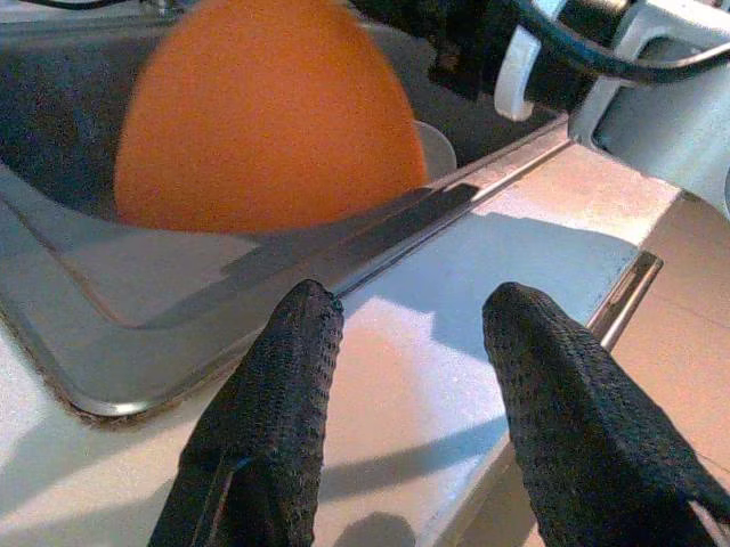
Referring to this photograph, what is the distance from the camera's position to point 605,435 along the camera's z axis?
0.060 m

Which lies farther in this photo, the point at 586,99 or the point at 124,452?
the point at 586,99

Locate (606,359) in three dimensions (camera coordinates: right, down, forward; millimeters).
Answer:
(37, 13, 72)

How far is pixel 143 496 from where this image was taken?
0.112 metres

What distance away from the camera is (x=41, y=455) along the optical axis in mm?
116

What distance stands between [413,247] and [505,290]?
104 millimetres

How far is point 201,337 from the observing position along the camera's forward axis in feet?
0.470

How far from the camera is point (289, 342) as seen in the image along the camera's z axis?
0.254ft

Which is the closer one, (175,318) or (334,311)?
(334,311)

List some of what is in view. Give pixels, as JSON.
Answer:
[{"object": "orange plate", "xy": [264, 127]}]

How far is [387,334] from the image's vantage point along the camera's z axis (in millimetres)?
162

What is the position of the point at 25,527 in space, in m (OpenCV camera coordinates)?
(-0.078, 0.057, 0.105)

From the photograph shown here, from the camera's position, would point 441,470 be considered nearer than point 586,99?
Yes

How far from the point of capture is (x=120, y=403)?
121 mm

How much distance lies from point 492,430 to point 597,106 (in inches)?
4.97

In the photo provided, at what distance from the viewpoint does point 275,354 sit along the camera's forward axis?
0.243 ft

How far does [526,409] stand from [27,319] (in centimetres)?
14.8

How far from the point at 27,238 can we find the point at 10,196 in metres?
0.040
